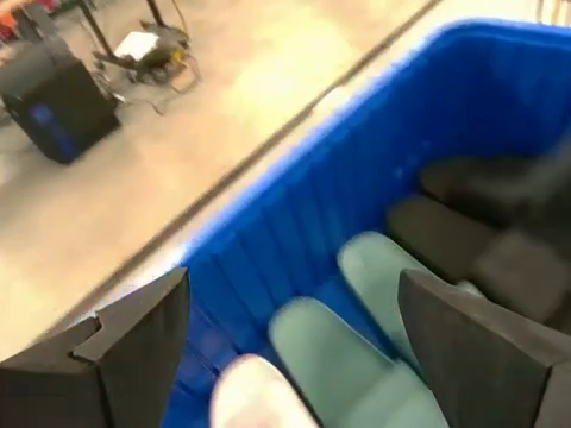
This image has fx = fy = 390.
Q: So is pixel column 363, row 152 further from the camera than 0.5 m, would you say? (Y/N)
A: N.
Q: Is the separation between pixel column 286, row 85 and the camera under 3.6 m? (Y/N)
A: Y.
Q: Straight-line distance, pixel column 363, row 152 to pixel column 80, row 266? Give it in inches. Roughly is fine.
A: Approximately 70 in.
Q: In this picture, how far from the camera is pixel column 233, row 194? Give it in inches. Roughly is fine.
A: Approximately 74 in.
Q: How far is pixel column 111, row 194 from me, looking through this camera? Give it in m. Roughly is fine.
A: Approximately 2.09 m.
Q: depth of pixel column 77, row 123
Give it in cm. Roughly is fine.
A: Approximately 231 cm.
